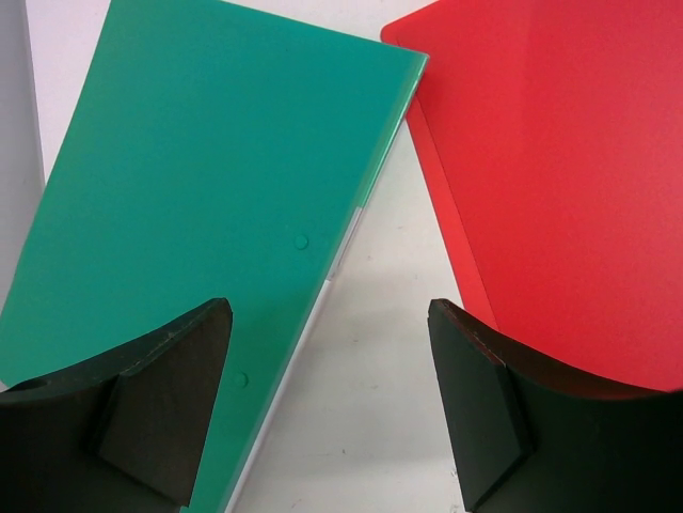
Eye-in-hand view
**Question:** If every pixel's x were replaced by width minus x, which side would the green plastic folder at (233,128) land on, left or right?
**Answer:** right

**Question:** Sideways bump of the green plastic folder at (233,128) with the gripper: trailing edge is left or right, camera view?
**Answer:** right

